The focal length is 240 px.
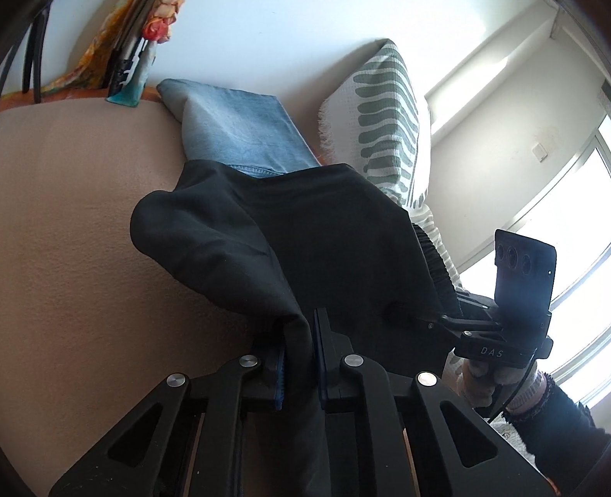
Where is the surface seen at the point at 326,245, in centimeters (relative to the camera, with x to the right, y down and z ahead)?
(1.6, -0.2, 18.1)

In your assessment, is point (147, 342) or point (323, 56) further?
point (323, 56)

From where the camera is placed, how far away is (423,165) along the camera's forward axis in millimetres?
883

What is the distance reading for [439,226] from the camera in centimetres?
131.3

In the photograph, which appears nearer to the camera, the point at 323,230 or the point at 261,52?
the point at 323,230

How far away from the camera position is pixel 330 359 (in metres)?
0.082

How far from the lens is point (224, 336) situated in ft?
0.556

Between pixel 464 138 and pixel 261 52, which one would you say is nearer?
pixel 261 52

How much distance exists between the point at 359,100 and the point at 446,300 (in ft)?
1.932

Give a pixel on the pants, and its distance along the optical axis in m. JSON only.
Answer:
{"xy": [306, 236], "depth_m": 0.175}

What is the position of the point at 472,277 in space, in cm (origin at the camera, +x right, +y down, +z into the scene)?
(113.3, 19.2, 130.4)

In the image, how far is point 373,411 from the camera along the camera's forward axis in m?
0.053

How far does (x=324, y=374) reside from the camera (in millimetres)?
74

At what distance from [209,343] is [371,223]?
0.531 ft

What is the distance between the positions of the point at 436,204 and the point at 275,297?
1483mm

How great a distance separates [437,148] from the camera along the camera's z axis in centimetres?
120.7

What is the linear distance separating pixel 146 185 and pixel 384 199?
233 mm

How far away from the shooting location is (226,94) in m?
0.356
